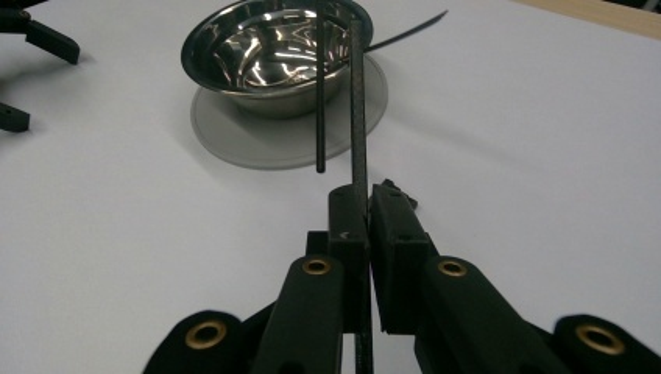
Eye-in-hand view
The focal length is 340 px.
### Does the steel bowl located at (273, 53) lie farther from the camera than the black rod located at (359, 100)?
Yes.

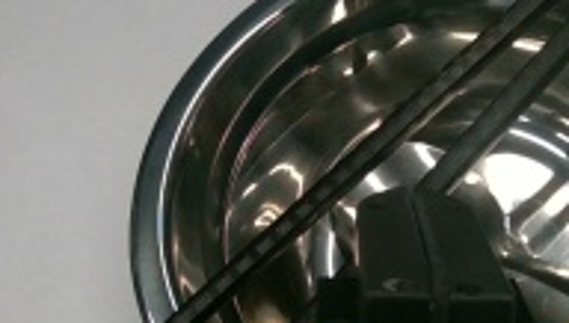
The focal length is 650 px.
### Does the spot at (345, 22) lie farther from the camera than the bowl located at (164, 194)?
Yes.

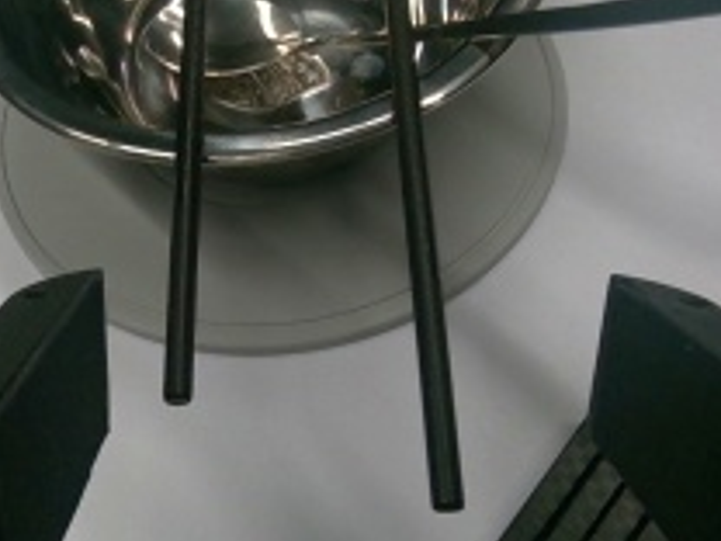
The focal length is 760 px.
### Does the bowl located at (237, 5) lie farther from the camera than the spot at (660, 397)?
Yes.

